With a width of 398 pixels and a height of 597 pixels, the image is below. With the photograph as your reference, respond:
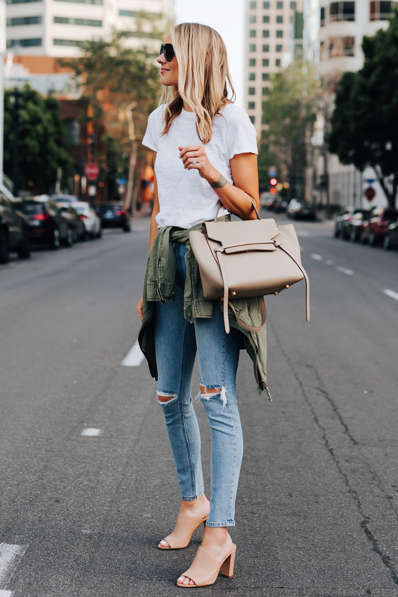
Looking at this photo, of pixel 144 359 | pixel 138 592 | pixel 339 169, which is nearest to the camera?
pixel 138 592

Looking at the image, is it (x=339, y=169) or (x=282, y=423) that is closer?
(x=282, y=423)

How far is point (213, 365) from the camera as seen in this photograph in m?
2.97

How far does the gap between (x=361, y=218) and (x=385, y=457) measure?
31.4 metres

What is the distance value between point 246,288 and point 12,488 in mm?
1993

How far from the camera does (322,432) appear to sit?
17.2 feet

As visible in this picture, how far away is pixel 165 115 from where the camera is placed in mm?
3106

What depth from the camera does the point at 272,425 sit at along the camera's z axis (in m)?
5.35

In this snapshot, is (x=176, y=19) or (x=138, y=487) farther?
(x=176, y=19)

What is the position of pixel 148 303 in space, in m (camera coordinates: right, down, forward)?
(-0.20, 0.02, 3.11)

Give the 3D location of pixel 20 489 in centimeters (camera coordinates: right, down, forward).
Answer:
(-92, 98, 406)

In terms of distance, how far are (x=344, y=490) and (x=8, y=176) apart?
177 ft

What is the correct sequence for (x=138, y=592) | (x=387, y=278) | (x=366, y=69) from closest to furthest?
(x=138, y=592)
(x=387, y=278)
(x=366, y=69)

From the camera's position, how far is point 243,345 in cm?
309

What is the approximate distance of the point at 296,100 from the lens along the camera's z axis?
207 feet

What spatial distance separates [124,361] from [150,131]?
14.9 feet

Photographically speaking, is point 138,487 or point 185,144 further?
point 138,487

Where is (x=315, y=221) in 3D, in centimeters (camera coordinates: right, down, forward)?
(959, -634, 6463)

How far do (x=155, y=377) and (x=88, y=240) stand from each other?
30.4 m

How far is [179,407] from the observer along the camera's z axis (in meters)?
3.23

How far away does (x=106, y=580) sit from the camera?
3.02m

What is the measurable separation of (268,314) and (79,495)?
24.5 ft

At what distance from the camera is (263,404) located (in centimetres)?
601
